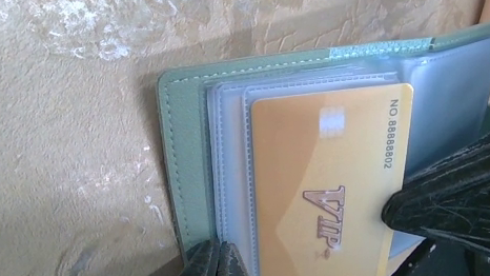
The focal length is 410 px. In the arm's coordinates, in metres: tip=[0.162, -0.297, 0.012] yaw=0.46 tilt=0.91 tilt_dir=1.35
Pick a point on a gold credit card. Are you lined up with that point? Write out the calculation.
Gold credit card: pixel (329, 181)
Going straight down, the gripper lands at: (209, 247)
Offset right in the picture ≈ 0.029 m
Offset up in the picture ≈ 0.026 m
Picture right, in the arm's axes = (cos(yaw), sin(yaw)) = (cos(0.46), sin(0.46)) = (0.896, 0.444)
Picture up, in the arm's axes = (-sin(yaw), cos(yaw)) = (-0.444, 0.896)
Move = offset right × picture right + offset up × picture up = 0.029 × (0.896, 0.444) + 0.026 × (-0.444, 0.896) = (0.014, 0.036) m
Target = tip + move = (0.162, -0.297) + (0.014, 0.036) = (0.176, -0.261) m
Distance to move = √(0.014² + 0.036²) = 0.039 m
Lined up (within 0.02 m)? 0.039 ≥ 0.02, so no
